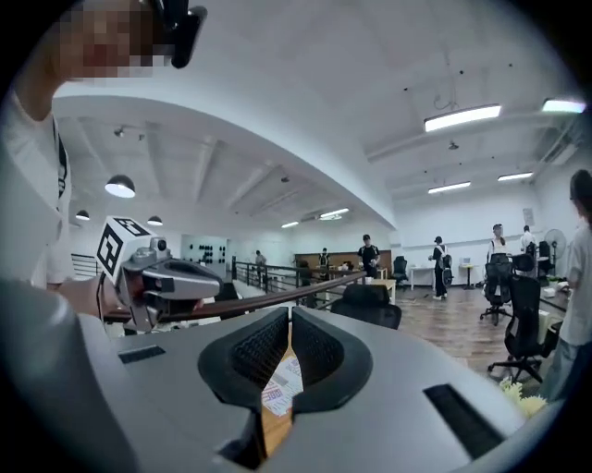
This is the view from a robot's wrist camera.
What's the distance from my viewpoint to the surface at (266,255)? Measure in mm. That's 6292 mm.
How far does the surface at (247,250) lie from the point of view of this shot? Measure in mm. 6232 mm or so.
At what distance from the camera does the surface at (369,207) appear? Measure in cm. Depth: 240.5 cm.
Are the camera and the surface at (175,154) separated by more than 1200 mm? yes
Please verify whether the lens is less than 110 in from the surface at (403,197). no
